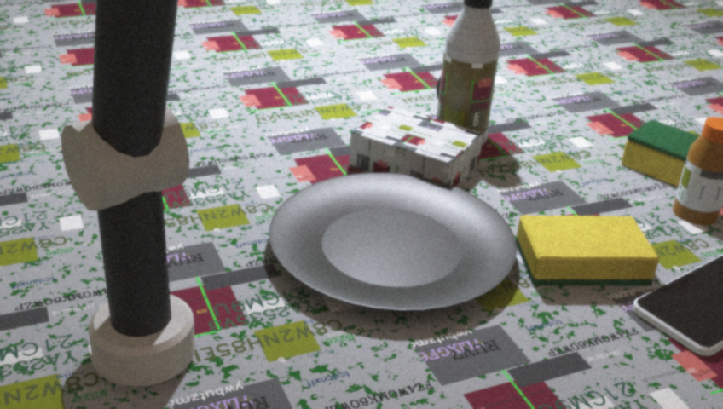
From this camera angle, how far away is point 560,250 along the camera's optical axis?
720mm

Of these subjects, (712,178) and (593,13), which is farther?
(593,13)

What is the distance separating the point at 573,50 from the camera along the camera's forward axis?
1.21 meters

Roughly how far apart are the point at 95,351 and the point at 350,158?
37.0 cm

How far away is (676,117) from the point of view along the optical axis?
3.406 feet

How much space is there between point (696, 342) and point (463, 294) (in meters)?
0.18

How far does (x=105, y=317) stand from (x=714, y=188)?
55.6cm

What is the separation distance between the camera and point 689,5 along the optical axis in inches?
56.21

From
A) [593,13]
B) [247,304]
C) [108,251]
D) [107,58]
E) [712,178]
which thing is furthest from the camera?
[593,13]

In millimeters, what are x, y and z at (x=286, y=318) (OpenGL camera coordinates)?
(-58, -89, -669)

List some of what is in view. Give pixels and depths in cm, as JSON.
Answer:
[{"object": "bottle", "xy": [470, 68], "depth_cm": 88.7}, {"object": "sponge", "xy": [586, 250], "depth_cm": 72.2}]

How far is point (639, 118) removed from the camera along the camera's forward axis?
1030 millimetres

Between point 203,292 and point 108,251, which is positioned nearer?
point 108,251

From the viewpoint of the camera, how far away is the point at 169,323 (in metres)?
0.60

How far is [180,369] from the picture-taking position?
23.77 inches

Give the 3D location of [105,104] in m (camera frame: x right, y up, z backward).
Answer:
(-0.145, 0.057, -0.487)

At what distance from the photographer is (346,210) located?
2.625ft

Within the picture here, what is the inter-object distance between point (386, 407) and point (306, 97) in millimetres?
516
